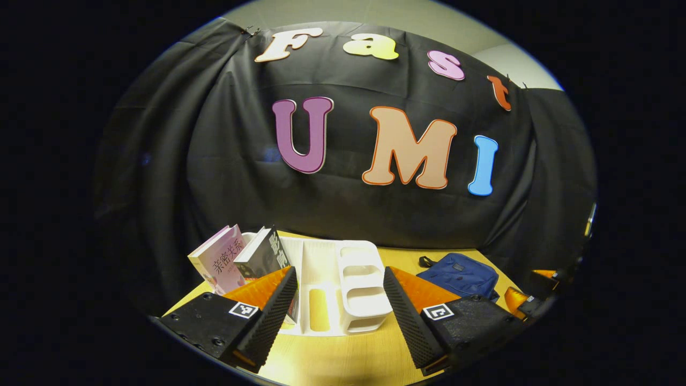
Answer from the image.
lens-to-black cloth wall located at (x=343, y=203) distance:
64cm.
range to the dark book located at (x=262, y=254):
28cm.
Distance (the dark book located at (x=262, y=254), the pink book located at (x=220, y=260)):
9cm.
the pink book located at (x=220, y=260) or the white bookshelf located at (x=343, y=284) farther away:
The white bookshelf.
